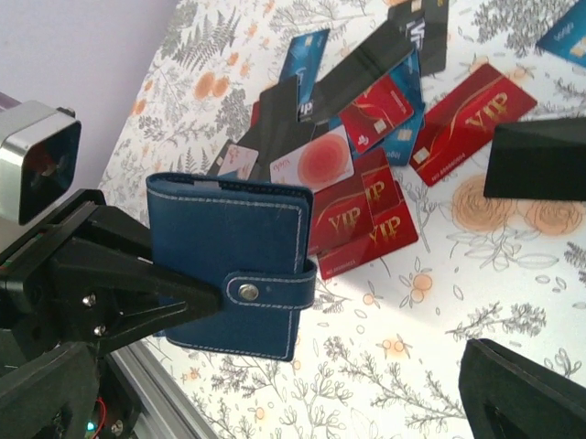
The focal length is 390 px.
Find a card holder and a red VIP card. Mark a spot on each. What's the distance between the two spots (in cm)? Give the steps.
Card holder: at (230, 224), depth: about 17.9 cm
Red VIP card: at (486, 102), depth: about 27.4 cm
Difference in the image plane: about 18.9 cm
Depth difference = 27.4 - 17.9 = 9.5 cm
Straight-line distance = sqrt(difference in the image plane^2 + depth difference^2) = sqrt(18.9^2 + 9.5^2) = 21.2 cm
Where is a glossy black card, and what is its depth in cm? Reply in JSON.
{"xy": [583, 159], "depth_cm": 22.6}
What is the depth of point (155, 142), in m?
0.588
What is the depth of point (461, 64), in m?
0.295
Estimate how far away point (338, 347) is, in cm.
29.7
